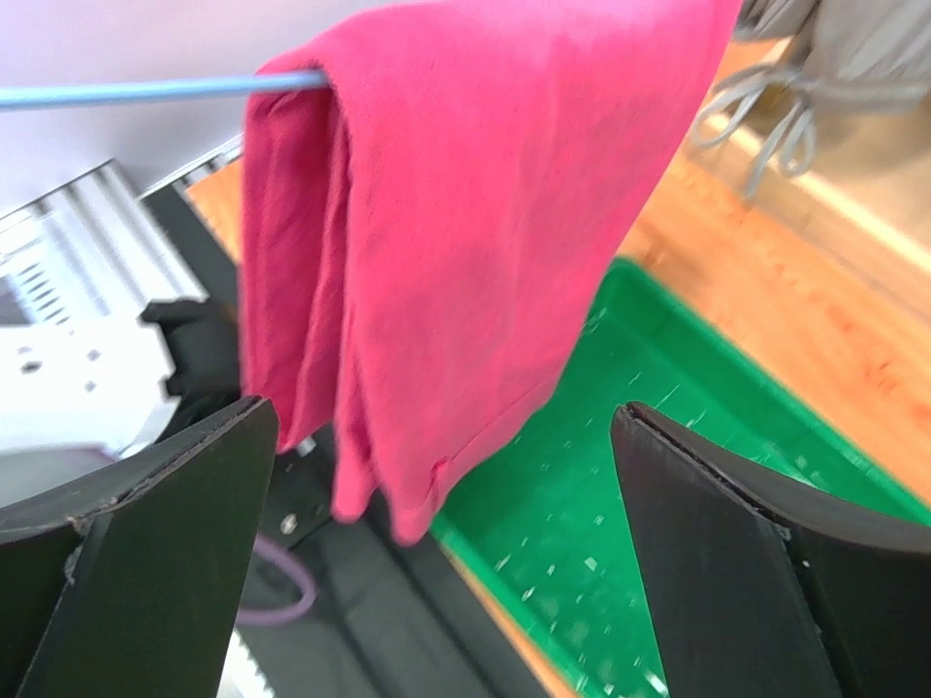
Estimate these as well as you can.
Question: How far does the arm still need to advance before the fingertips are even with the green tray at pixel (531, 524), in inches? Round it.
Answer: 4

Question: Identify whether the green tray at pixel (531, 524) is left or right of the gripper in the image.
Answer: right

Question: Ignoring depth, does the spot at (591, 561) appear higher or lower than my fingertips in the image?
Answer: lower

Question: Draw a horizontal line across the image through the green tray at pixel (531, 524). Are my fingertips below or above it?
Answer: above

